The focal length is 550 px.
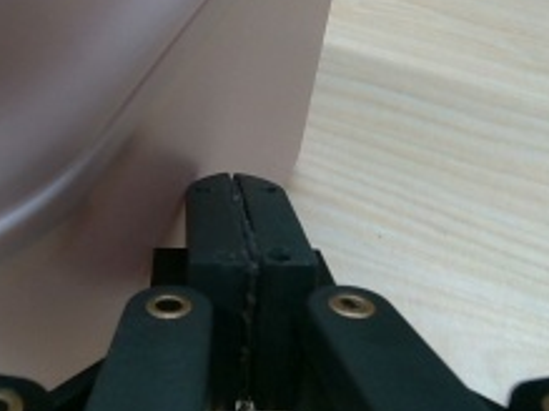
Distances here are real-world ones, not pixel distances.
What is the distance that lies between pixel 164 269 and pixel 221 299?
14mm

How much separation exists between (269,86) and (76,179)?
0.077 metres

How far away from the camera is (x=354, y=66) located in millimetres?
267

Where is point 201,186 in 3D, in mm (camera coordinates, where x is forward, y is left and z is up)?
(112, 15, 4)

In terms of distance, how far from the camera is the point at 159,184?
0.315 ft

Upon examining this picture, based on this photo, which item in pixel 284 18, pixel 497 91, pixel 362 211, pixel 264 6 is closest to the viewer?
pixel 264 6

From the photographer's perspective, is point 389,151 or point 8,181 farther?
point 389,151

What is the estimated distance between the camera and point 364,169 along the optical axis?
22.7cm

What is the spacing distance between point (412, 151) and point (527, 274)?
0.063 m

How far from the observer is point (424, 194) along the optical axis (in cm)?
22.2

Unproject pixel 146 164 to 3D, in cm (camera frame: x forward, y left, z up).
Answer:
(8.8, 2.1, 0.7)

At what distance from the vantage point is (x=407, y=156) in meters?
0.233

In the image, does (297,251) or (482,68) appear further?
(482,68)

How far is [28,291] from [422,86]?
0.715 feet

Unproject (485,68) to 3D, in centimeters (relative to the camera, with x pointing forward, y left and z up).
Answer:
(27.4, -9.7, 6.5)

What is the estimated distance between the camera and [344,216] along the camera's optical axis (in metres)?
0.211

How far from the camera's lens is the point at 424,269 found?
201mm

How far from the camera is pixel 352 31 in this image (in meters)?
0.284

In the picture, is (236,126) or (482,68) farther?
(482,68)

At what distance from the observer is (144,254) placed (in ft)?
0.359

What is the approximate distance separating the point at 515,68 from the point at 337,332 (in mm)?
244

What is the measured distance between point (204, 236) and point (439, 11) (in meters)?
0.260

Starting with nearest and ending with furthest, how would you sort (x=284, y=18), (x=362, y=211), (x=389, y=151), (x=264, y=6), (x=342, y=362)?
(x=342, y=362) → (x=264, y=6) → (x=284, y=18) → (x=362, y=211) → (x=389, y=151)
